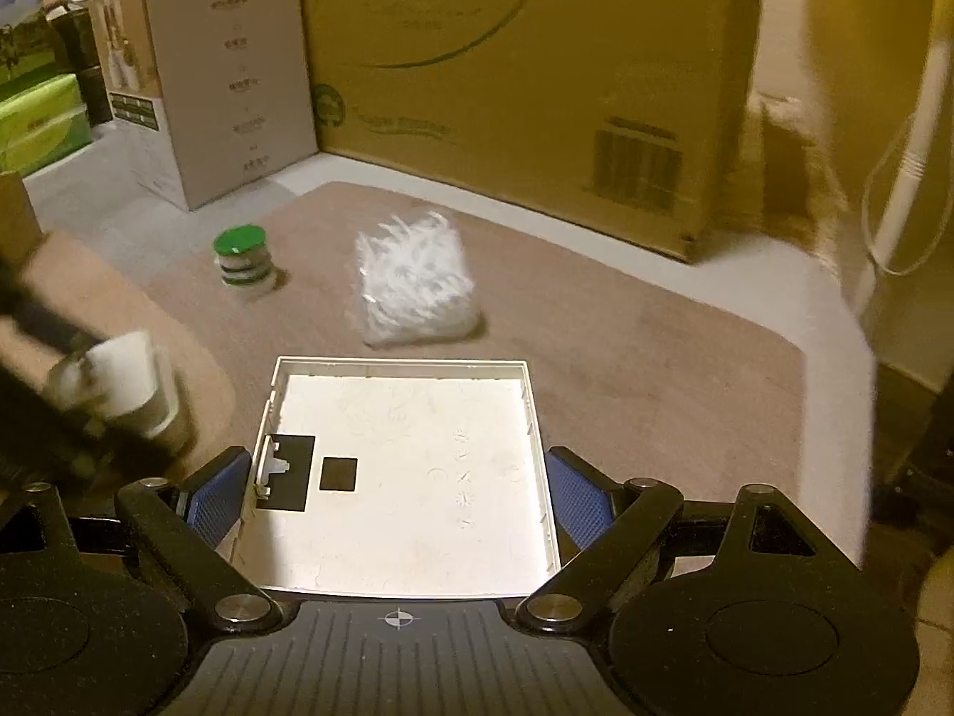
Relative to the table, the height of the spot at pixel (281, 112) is two inches.
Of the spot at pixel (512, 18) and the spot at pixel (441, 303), the spot at pixel (441, 303) is lower.
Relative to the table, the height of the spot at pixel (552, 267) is zero inches.
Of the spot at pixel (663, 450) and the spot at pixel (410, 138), the spot at pixel (410, 138) is higher.
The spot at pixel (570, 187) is one inch above the table.
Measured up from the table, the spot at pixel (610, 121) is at three inches.
